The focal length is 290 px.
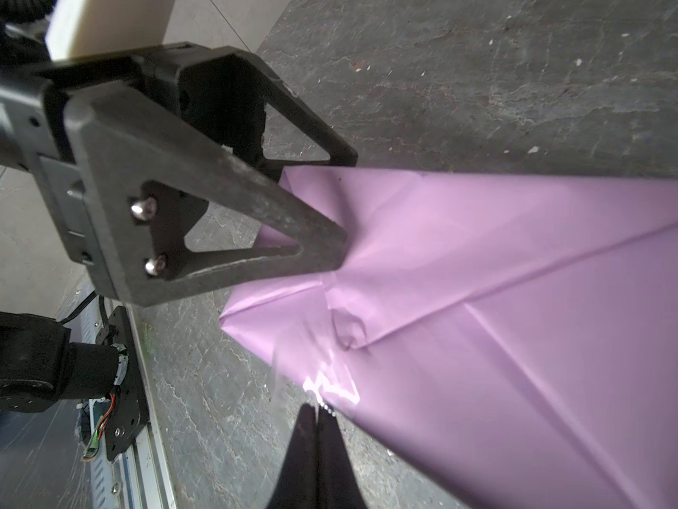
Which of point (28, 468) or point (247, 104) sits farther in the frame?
point (28, 468)

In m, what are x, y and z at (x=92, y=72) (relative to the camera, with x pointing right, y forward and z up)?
(-0.081, 0.088, 0.056)

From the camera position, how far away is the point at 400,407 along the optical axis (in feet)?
0.255

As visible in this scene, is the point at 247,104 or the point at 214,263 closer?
the point at 214,263

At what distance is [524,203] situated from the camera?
0.271ft

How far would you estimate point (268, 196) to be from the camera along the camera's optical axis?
87mm

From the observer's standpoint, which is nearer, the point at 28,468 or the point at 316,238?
the point at 316,238

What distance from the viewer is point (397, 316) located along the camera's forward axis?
86 millimetres

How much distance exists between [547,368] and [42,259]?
760 mm

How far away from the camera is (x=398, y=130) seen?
0.913 ft

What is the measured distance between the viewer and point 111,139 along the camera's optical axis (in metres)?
0.067

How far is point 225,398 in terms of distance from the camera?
275 mm

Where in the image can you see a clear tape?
(328, 383)

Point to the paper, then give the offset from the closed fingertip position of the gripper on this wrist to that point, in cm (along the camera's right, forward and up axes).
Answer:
(524, 286), offset (5.4, -1.8, 4.3)

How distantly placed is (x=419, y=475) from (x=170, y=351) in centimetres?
30.6

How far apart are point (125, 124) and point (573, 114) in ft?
0.862

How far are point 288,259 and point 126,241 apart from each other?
1.99 inches

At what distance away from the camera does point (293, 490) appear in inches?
2.35

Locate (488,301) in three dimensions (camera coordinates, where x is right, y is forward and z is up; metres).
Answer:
(0.039, 0.078, -0.011)
